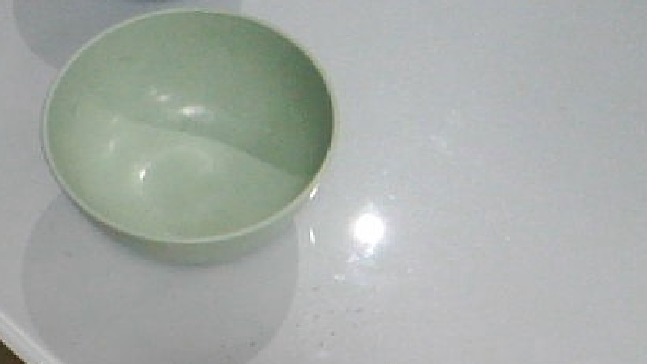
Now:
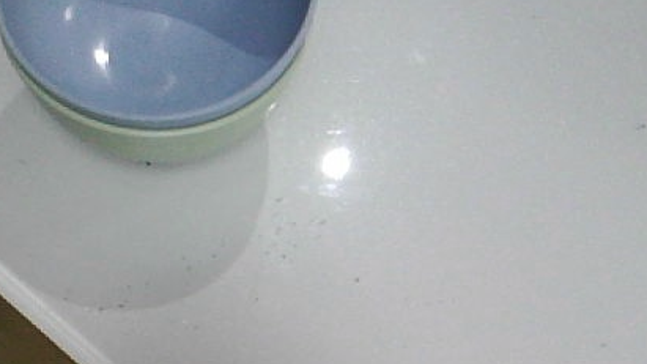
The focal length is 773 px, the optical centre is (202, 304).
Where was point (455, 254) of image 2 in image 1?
[491, 342]
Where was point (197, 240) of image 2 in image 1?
[235, 328]
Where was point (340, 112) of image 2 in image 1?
[373, 203]
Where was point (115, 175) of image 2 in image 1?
[156, 266]
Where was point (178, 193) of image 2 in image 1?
[217, 282]
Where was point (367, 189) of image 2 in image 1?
[401, 278]
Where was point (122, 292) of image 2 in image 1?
out of view
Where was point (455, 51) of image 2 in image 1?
[484, 142]
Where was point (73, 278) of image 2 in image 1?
out of view
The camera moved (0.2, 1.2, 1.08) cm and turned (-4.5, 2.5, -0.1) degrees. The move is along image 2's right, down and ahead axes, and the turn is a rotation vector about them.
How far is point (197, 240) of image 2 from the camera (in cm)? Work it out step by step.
Match in image 1: (235, 328)
Lens distortion: small
Corrected for the turn = (235, 328) rotated by (4.5, -2.5, 0.1) degrees = (201, 267)
Shift in y = 267 - 240 = 27 px
Pixels from centre = 267 - 304 = -37 px
Depth = (focal length * move down - pixels from centre * move ahead) / shift = (773 * 1.2 - (-37) * 1.08) / 27 = (927.6 - (-39.96)) / 27 = 967.56 / 27 = 35.8 cm
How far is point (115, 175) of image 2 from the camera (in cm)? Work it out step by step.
Match in image 1: (156, 266)
Lens distortion: small
Corrected for the turn = (156, 266) rotated by (4.5, -2.5, 0.1) degrees = (122, 204)
Shift in y = 204 - 175 = 29 px
Pixels from centre = 204 - 304 = -100 px
Depth = (focal length * move down - pixels from centre * move ahead) / shift = (773 * 1.2 - (-100) * 1.08) / 29 = (927.6 - (-108)) / 29 = 1035.6 / 29 = 35.7 cm
